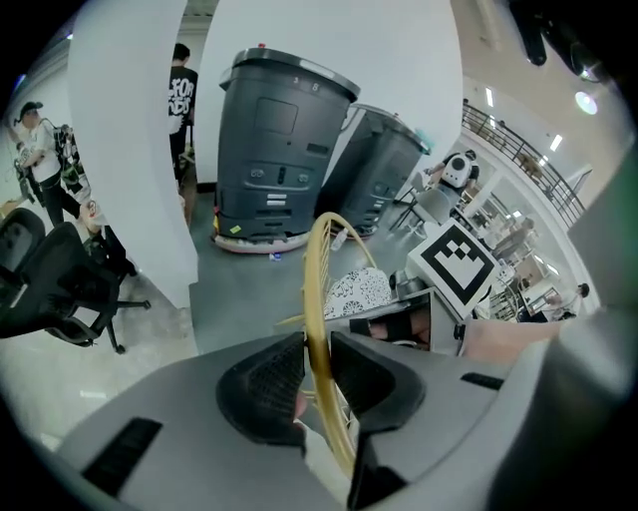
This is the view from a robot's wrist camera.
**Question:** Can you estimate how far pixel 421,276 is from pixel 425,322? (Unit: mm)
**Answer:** roughly 39 mm

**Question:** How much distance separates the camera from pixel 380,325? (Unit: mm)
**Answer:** Maybe 121 mm.

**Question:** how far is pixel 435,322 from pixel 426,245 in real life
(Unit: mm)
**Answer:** Roughly 61 mm in a straight line.

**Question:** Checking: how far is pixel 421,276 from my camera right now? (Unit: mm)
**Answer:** The depth is 112 mm.

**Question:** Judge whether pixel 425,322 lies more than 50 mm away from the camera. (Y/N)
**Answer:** Y

